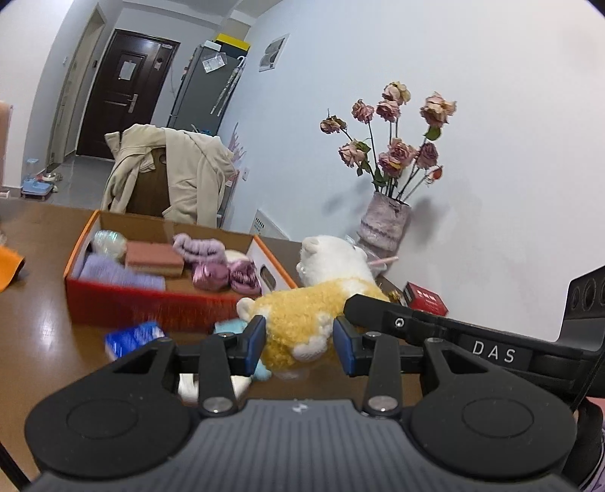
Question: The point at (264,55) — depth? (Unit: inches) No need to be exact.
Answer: 78 in

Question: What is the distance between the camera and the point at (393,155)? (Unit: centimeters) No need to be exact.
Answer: 66 cm

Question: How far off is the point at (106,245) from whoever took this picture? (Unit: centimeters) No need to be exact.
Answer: 35 cm

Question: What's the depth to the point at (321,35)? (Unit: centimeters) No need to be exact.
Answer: 136 cm

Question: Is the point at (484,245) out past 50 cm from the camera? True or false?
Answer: true

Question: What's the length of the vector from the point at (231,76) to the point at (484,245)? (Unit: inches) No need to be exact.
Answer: 113 in

